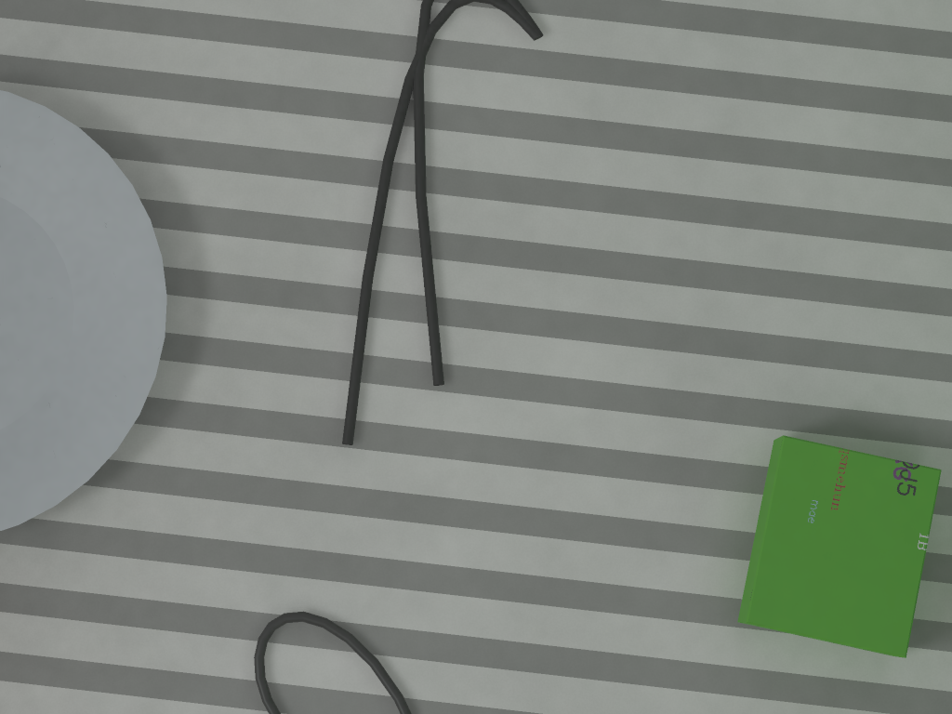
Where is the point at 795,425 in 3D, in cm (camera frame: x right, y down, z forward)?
(14.7, 3.1, 87.5)

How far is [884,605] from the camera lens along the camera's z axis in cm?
83.6

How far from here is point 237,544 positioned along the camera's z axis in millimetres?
868

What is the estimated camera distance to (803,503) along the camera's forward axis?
84.2cm

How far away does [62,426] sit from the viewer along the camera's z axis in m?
0.864

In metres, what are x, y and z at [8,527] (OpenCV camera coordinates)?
(-0.209, 0.076, 0.851)

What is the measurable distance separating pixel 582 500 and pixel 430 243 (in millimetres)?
138

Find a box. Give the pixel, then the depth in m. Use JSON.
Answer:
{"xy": [839, 546], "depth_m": 0.840}

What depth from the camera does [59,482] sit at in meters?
0.855

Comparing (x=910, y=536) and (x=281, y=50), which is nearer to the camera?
(x=910, y=536)

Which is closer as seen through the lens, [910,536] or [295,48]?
[910,536]

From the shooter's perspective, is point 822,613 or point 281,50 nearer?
point 822,613

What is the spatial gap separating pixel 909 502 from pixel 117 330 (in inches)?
14.36

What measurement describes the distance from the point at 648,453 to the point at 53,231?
0.293 m

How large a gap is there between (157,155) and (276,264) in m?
0.077

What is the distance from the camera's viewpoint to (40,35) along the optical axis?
898mm

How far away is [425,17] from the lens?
894mm

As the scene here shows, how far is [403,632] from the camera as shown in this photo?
863mm
